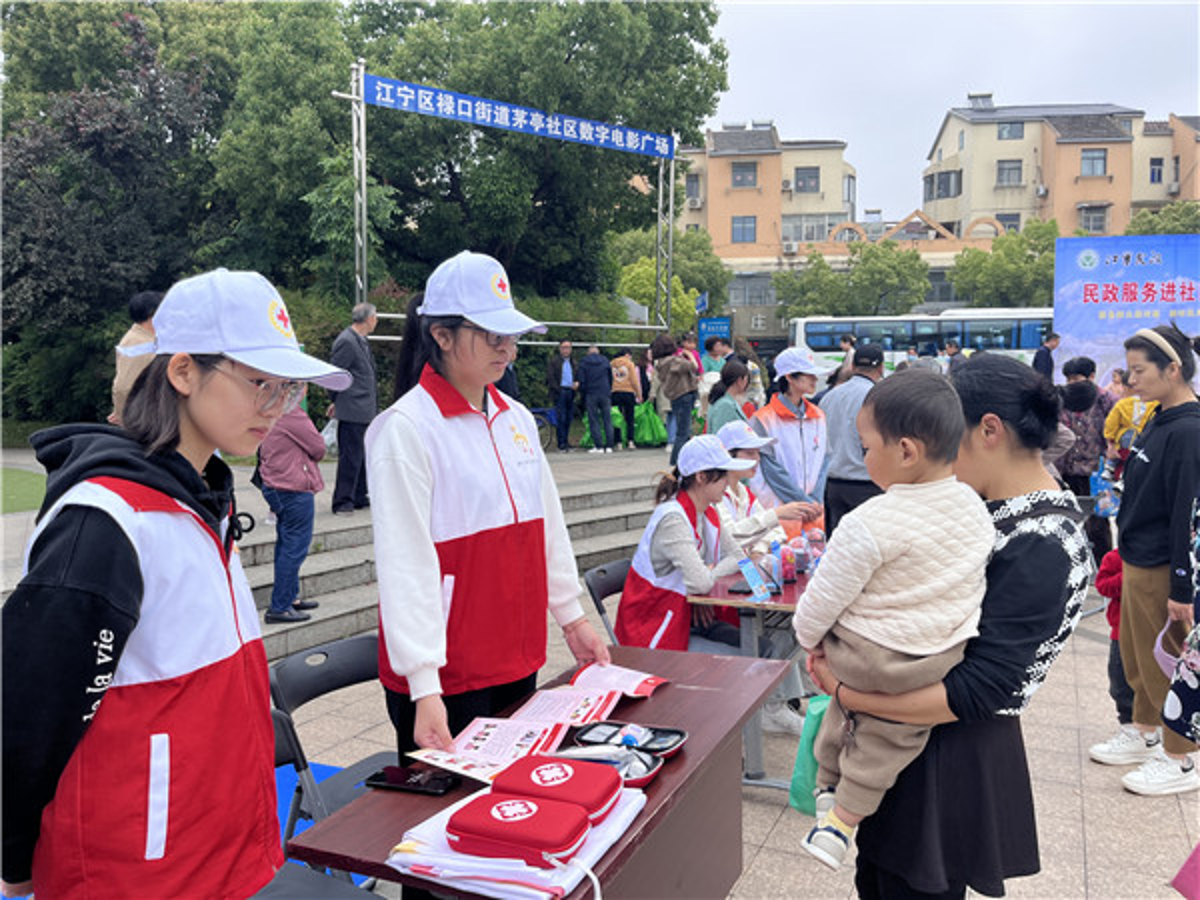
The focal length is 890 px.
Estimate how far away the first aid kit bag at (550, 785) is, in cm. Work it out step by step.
Edge pixels: (508, 765), (618, 800)
Physical span ≈ 19.1 cm
Apparent span = sqrt((618 - 508)^2 + (800 - 765)^2) = 115 px
Depth = focal length * physical span / apparent span = 890 * 19.1 / 115 = 147.8 cm
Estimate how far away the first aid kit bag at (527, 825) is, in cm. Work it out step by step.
Edge pixels: (448, 819), (585, 839)
Physical span ≈ 20.9 cm
Apparent span = sqrt((585 - 448)^2 + (839 - 819)^2) = 138 px
Depth = focal length * physical span / apparent span = 890 * 20.9 / 138 = 134.8 cm
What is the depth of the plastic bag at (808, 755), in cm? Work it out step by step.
Edge pixels: (816, 695), (800, 813)
Physical span ≈ 27.9 cm
Apparent span = sqrt((816 - 800)^2 + (813 - 695)^2) = 119 px
Depth = focal length * physical span / apparent span = 890 * 27.9 / 119 = 208.7 cm
